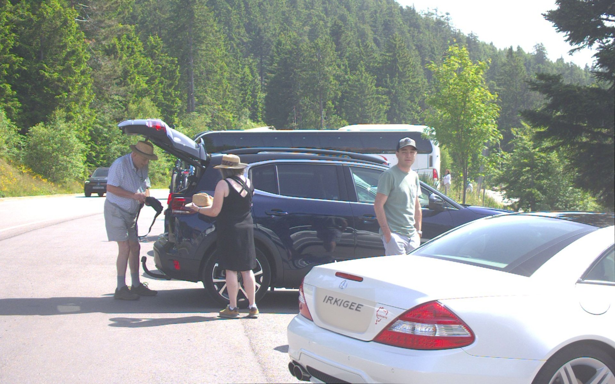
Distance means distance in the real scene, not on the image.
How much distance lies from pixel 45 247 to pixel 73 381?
11.1 meters

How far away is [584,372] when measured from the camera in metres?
5.55

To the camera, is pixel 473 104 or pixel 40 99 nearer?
pixel 473 104

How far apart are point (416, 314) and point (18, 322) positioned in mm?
5995

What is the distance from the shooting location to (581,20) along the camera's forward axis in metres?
20.1

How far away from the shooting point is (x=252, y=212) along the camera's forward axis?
1058 cm

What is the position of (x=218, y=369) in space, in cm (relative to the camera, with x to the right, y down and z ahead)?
(-65, 134, 817)

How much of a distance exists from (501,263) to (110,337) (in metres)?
4.94

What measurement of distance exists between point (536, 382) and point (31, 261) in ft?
39.1

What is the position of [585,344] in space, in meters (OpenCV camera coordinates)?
(1.41, 0.78, 5.52)

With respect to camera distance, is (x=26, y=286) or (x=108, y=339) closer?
(x=108, y=339)

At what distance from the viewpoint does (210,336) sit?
32.0 feet

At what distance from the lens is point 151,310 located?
11312 millimetres

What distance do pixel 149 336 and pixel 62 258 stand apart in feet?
24.4

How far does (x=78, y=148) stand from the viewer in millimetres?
72790

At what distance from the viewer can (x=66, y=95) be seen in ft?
257

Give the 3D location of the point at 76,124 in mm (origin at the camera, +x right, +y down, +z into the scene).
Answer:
(-15217, -4222, 72855)

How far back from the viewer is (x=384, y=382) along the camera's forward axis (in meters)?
5.44

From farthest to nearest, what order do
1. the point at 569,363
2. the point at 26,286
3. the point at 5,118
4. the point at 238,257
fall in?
the point at 5,118
the point at 26,286
the point at 238,257
the point at 569,363

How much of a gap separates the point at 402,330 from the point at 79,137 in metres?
69.4

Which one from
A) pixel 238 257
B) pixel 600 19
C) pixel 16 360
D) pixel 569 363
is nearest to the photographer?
pixel 569 363

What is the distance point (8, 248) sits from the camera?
18492 mm

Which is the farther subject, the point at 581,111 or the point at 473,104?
the point at 473,104
